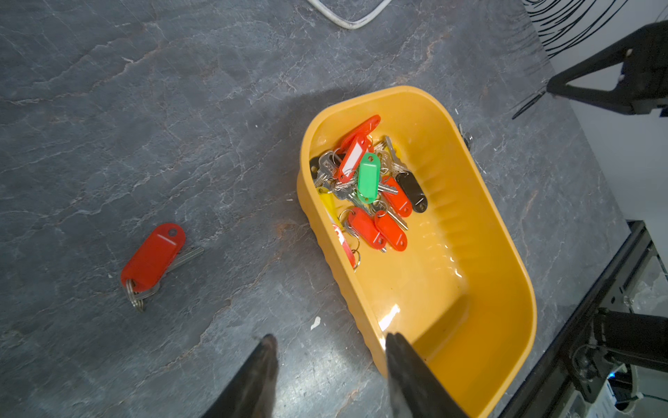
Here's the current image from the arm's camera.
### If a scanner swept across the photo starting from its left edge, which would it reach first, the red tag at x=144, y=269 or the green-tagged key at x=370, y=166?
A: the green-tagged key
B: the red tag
B

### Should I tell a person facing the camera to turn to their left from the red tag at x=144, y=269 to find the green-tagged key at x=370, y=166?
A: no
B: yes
B

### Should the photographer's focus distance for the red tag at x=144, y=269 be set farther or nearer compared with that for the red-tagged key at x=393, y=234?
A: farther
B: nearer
B

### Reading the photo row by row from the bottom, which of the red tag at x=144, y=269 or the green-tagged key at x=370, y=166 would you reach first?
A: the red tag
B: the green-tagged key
A

